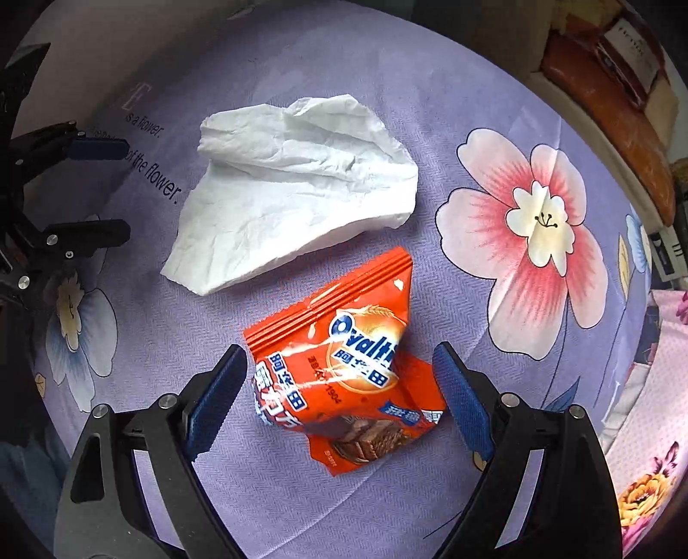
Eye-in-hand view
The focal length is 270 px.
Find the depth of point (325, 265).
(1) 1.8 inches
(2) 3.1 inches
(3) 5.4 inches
(3) 5.4 inches
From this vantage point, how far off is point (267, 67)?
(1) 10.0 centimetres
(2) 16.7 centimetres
(2) 16.7 centimetres
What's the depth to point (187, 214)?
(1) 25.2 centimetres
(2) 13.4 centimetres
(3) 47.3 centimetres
(2) 13.4 centimetres
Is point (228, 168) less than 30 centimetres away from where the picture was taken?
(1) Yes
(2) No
(1) Yes
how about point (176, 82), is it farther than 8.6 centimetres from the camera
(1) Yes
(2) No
(1) Yes
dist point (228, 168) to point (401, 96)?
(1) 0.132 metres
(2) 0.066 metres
(1) 0.132 metres
